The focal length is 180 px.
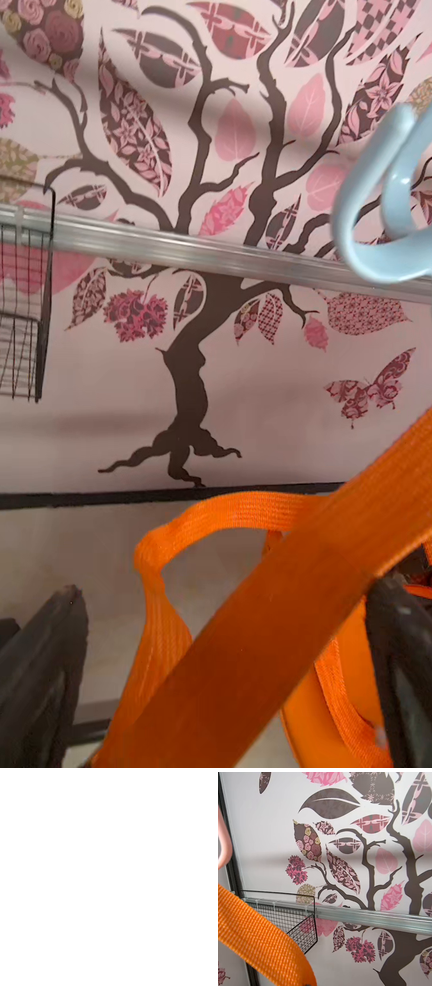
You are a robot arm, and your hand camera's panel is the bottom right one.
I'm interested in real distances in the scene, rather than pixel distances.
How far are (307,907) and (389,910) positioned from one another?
22.7 cm

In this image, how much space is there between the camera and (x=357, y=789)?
43.7cm

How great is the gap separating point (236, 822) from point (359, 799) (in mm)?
448

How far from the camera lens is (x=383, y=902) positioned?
470 millimetres

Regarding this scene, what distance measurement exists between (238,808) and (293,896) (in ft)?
1.133

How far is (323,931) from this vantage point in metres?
0.576

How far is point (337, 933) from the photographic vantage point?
0.555 meters

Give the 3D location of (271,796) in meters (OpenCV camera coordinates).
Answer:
(-0.165, -0.230, 0.549)

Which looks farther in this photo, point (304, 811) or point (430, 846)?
point (304, 811)

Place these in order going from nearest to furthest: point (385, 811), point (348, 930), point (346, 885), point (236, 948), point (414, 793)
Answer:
point (236, 948) → point (414, 793) → point (385, 811) → point (346, 885) → point (348, 930)

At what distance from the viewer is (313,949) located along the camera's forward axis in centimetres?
60.9

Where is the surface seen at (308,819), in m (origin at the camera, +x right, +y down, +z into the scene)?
(-0.049, -0.149, 0.509)

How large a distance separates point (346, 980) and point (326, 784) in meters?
0.529

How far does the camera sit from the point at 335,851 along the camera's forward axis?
49.4 centimetres

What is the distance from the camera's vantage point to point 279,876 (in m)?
0.603

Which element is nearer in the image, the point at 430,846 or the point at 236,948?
the point at 236,948

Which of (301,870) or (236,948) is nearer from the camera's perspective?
(236,948)

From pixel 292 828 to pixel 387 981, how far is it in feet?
1.602

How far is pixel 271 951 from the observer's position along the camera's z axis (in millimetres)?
87

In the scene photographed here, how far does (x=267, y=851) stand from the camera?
601 millimetres

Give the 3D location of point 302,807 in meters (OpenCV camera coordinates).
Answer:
(-0.066, -0.181, 0.510)

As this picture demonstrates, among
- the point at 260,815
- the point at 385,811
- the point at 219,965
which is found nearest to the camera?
the point at 385,811

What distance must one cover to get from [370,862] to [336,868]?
0.294ft
